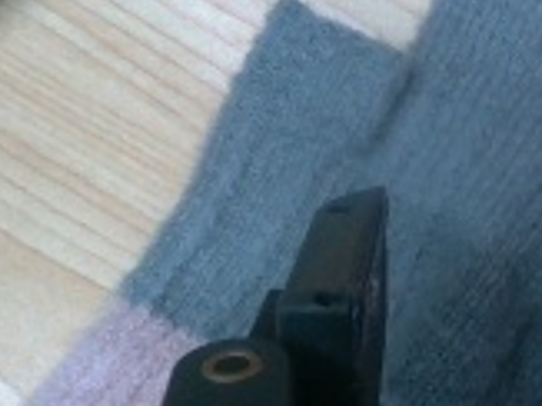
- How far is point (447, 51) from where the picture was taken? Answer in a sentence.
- By my estimate, point (447, 51) is 144 mm from the camera.
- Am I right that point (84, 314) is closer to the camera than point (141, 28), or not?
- yes
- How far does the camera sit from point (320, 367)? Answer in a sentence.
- Seen from the camera, point (320, 367) lies at a depth of 74 mm.
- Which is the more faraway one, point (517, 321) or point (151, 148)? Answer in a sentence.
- Of point (517, 321) and point (151, 148), the one sitting further away is point (151, 148).
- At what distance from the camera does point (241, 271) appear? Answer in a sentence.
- In camera coordinates, point (241, 271) has a depth of 139 mm.
